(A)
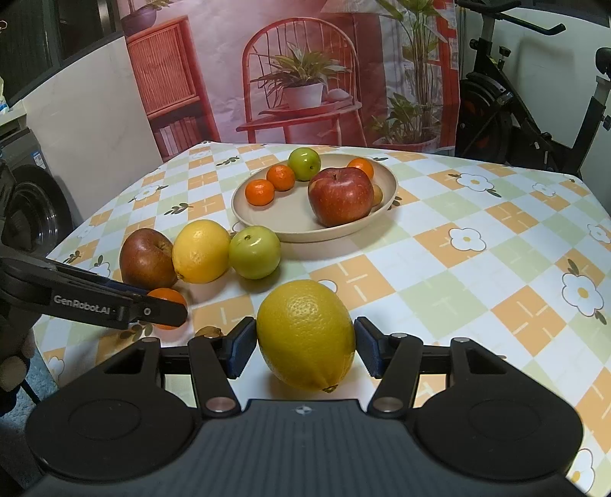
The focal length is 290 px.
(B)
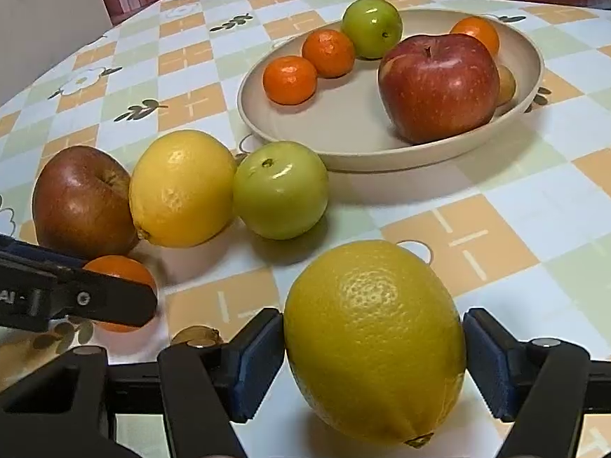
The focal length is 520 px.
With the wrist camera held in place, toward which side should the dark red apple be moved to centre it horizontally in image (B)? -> Right
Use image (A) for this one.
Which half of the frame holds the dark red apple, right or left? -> Left
